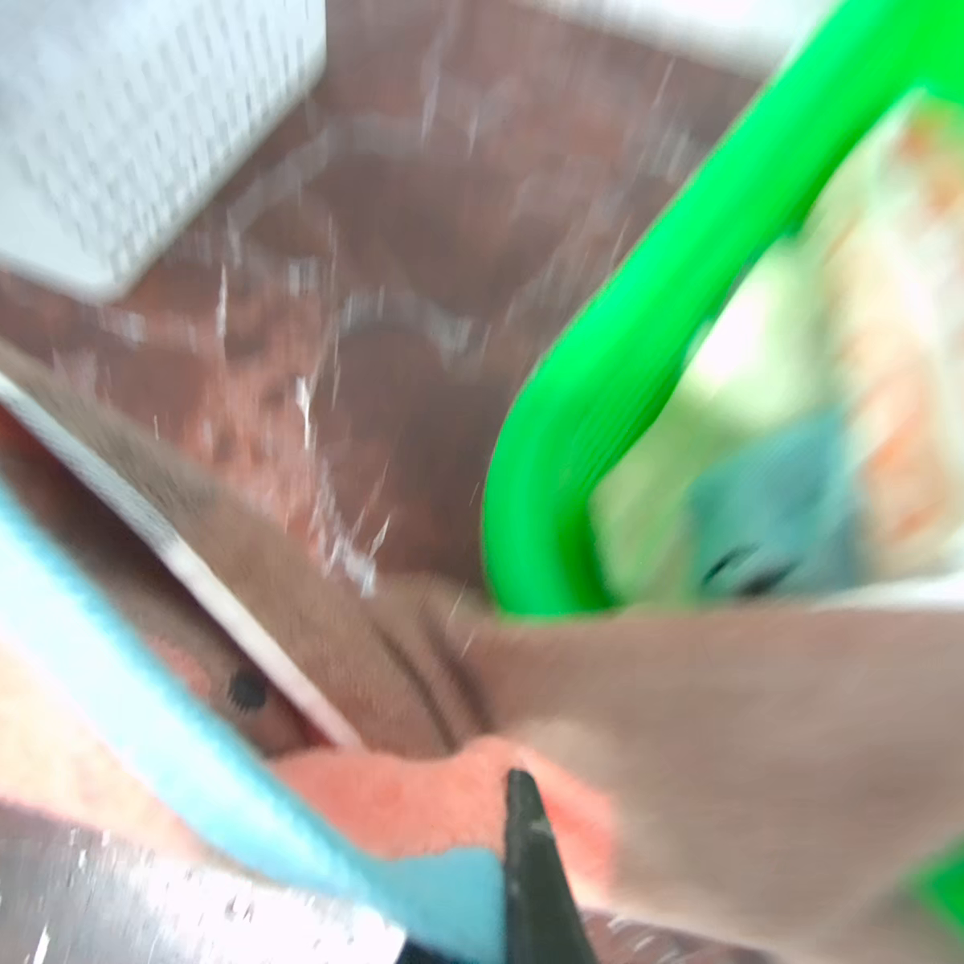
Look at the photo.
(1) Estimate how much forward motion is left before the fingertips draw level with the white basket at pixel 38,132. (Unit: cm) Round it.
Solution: Close to 17 cm.
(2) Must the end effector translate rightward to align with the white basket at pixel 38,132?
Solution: No.
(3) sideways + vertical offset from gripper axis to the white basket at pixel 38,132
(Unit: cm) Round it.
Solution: Move 16 cm left and 11 cm up.
